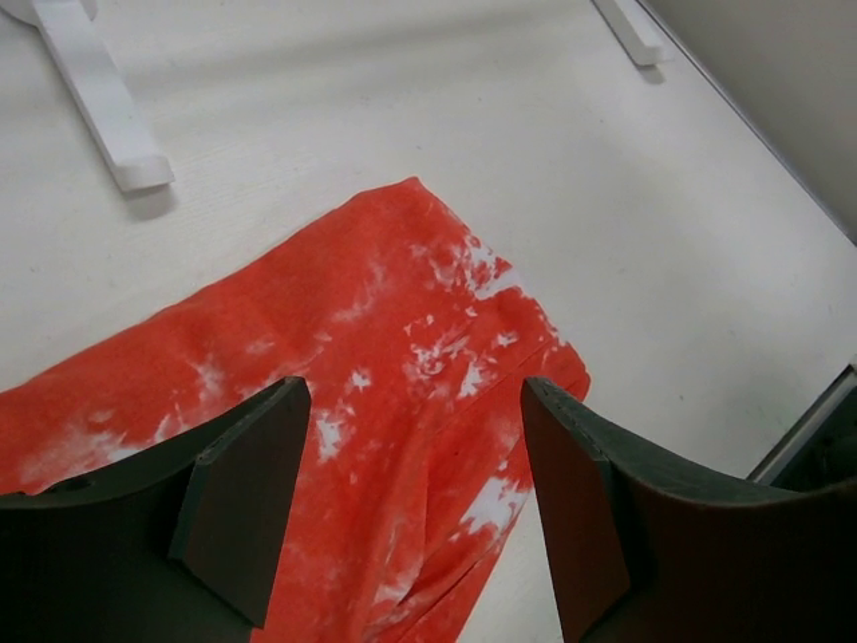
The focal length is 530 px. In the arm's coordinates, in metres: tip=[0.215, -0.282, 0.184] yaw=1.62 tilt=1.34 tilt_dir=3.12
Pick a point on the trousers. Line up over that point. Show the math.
Trousers: pixel (388, 335)
Where the gripper would land: (348, 473)
Error right in the picture ~ 0.019 m
Error up in the picture ~ 0.081 m
Picture right, in the arm's axes = (cos(yaw), sin(yaw)) = (cos(1.62), sin(1.62)) = (-0.049, 0.999)
Picture up, in the arm's axes = (-sin(yaw), cos(yaw)) = (-0.999, -0.049)
Move = error right * picture right + error up * picture up = 0.019 * (-0.049, 0.999) + 0.081 * (-0.999, -0.049) = (-0.082, 0.015) m
New position = tip + move = (0.215, -0.282) + (-0.082, 0.015) = (0.133, -0.267) m
Distance to move = sqrt((-0.082)**2 + 0.015**2) = 0.083 m
Lined up already (within 0.02 m)? 0.083 >= 0.02, so no
